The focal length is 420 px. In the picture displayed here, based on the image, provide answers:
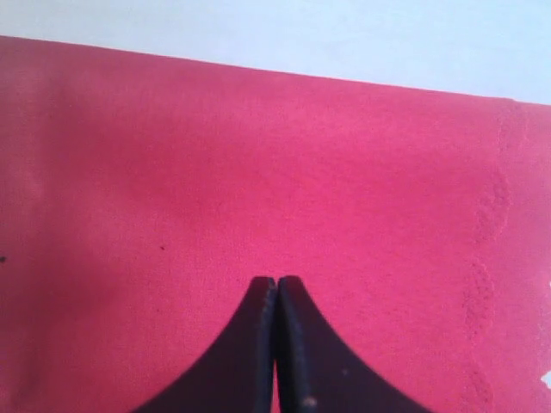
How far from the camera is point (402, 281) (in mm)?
167

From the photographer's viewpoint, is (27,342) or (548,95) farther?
(548,95)

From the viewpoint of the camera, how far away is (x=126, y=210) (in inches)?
6.46

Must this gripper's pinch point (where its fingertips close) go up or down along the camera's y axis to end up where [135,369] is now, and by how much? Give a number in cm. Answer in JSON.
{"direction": "down", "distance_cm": 3.2}

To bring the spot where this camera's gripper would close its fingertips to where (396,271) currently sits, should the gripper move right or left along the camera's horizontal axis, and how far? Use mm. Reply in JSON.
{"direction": "right", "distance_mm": 47}

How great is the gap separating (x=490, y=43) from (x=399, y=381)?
146 millimetres

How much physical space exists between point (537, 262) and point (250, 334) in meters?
0.140

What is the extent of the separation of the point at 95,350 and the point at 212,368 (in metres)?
0.104

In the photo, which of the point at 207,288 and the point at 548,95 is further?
the point at 548,95

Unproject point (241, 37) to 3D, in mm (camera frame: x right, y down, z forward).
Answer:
(-14, -64, 179)

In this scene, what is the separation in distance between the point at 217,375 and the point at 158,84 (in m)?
0.131

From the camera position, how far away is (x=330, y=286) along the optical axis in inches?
6.48

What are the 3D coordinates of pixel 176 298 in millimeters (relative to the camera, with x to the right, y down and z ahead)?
(-37, 41, 161)

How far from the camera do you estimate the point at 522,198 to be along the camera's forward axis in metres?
0.172

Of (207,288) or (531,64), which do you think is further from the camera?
(531,64)

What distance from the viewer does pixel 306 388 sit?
0.067 m

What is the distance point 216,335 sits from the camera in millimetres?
160

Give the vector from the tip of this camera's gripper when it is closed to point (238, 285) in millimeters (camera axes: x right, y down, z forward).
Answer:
(-15, 3, 43)

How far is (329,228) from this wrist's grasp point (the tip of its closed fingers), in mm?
54

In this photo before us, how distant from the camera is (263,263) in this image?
0.538ft

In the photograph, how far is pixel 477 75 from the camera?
184mm

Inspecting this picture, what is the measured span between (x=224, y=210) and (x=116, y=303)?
0.172ft

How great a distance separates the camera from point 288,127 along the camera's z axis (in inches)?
6.70

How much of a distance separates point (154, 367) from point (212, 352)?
0.301ft

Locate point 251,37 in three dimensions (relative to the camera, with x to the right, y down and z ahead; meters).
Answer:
(-0.009, -0.064, 0.180)
